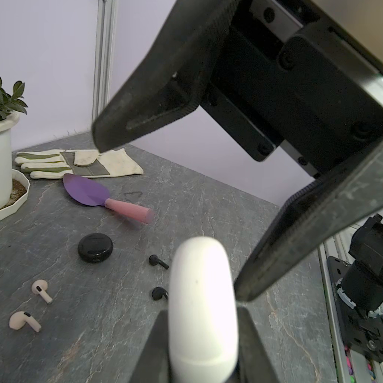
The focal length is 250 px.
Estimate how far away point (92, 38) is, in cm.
72.0
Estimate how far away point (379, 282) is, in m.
0.38
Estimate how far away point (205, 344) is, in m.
0.07
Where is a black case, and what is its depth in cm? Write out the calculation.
Pixel: (95, 247)
Opposite edges: (77, 248), (113, 248)
Span in pixels = 113 - 77 = 36 px
True span ≈ 5.1 cm
Depth = focal length · true span / span in pixels = 250 · 5.1 / 36 = 35.4 cm
